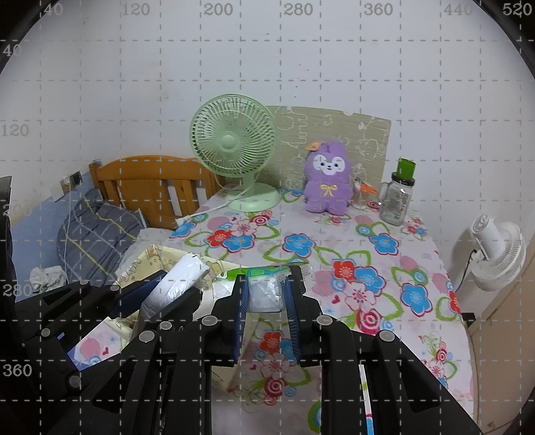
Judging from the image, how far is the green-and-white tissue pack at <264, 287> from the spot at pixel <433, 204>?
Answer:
Roughly 30.2in.
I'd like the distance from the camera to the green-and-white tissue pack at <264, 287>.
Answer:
Roughly 4.6in.
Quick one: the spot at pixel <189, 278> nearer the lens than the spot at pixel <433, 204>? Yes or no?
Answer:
Yes.
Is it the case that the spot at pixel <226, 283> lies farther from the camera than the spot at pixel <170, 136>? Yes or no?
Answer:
No.
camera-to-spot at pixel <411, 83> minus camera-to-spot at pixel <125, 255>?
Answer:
Roughly -13.2in.
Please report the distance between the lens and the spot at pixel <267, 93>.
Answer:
Roughly 21.4in.
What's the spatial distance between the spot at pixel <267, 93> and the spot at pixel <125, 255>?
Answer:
Roughly 32.1in.
